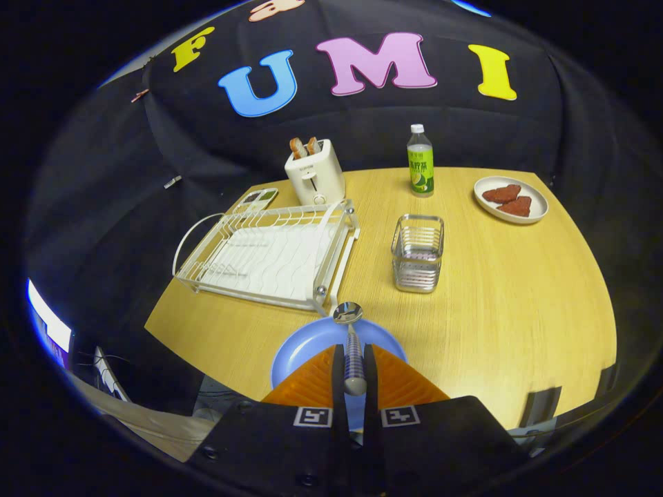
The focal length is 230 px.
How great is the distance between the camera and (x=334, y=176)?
1.859ft

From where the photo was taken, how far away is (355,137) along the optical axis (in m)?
0.720

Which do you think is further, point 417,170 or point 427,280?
point 417,170

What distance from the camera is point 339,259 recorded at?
17.58 inches

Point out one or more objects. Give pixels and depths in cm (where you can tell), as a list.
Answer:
- metal spoon (351, 345)
- white wire dish rack (267, 255)
- tabletop (516, 310): 24.2 cm
- round blue plate (306, 345): 31.1 cm
- square metal mesh basket (418, 252)

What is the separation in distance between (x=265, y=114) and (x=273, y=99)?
0.262 feet

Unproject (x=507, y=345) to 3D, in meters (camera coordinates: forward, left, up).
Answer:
(0.211, -0.236, -0.152)

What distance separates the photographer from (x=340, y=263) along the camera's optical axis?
1.420 ft

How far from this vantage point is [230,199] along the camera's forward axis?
112.1cm

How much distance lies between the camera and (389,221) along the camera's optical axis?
0.503 metres

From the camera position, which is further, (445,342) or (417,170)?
(417,170)

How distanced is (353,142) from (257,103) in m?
0.427

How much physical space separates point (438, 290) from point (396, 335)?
0.351 ft

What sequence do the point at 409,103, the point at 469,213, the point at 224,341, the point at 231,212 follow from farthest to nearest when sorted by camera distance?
the point at 231,212 → the point at 409,103 → the point at 469,213 → the point at 224,341

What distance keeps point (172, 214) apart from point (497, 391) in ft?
4.405

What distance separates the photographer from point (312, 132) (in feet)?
2.420

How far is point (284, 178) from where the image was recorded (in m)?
0.940

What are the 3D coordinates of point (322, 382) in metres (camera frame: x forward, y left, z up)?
(0.090, 0.006, -0.073)
